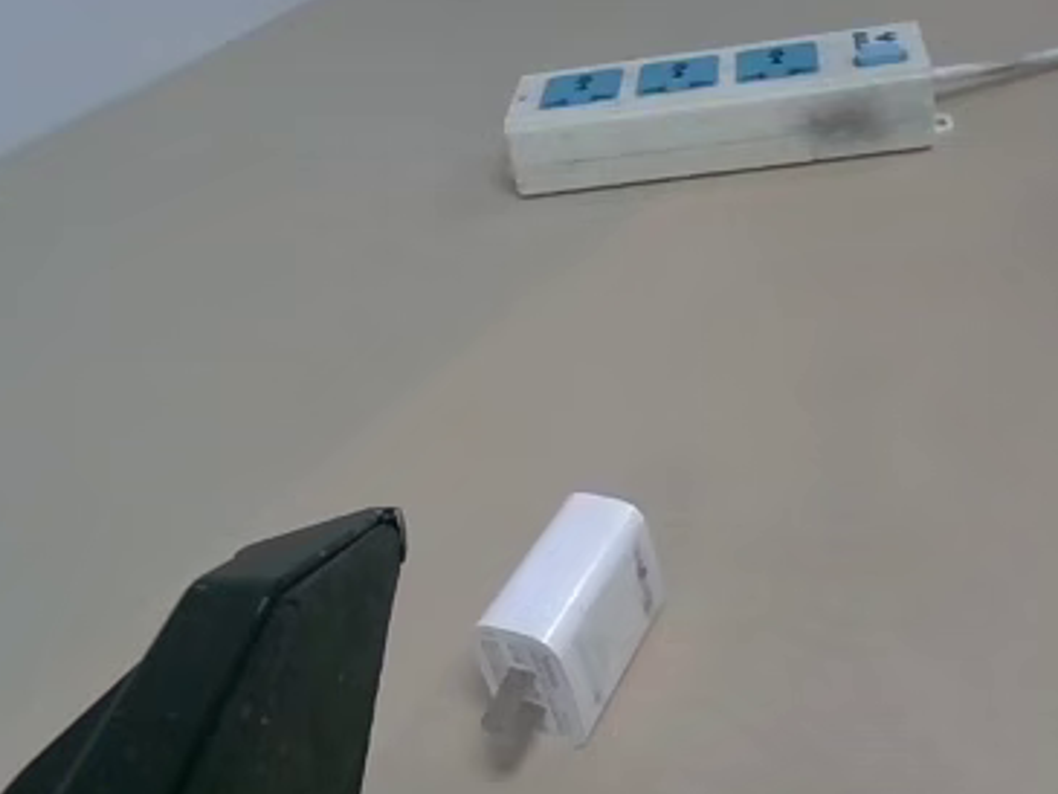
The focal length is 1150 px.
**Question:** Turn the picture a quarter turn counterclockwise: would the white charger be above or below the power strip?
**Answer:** below

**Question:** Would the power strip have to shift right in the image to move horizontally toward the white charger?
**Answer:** no

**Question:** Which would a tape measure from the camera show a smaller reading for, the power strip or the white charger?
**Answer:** the white charger

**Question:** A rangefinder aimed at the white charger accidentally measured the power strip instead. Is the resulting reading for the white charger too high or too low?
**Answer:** too high

